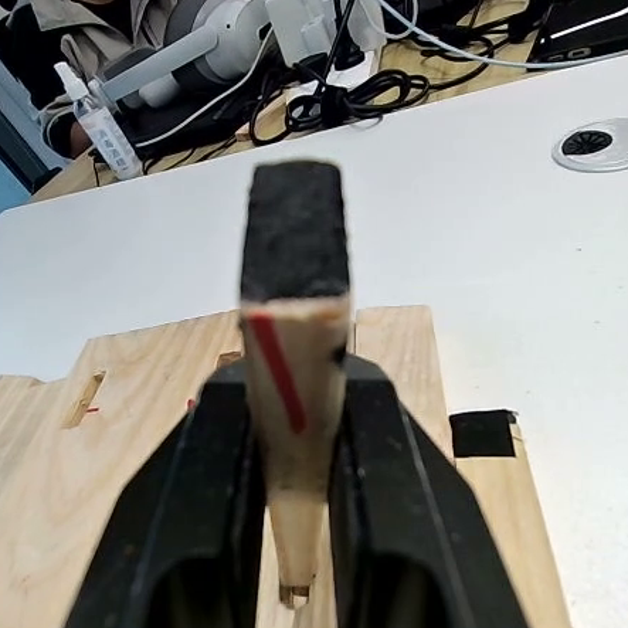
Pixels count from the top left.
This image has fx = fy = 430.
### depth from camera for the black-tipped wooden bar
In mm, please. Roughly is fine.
56 mm

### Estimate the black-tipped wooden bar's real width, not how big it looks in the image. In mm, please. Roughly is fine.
14 mm

